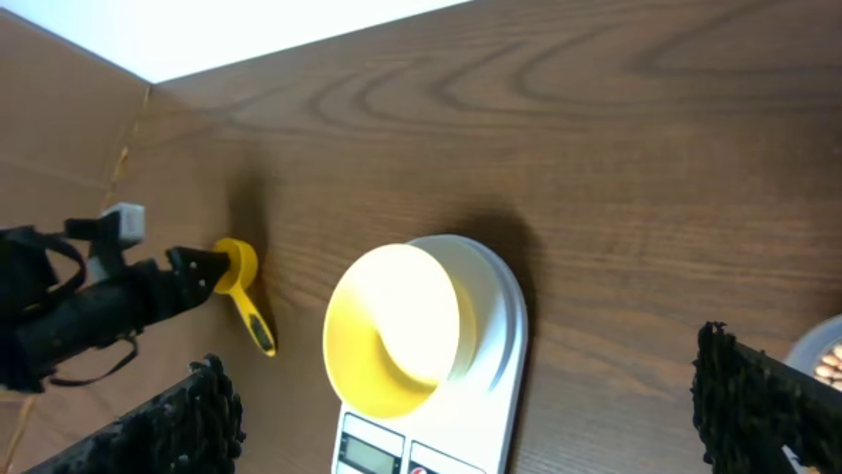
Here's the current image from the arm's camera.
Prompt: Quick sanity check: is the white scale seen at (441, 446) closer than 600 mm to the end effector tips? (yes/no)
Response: yes

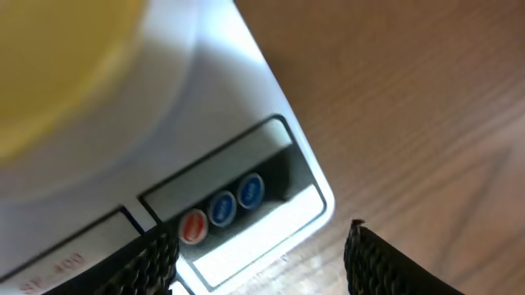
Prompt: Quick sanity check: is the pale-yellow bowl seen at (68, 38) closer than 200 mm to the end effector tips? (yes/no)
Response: yes

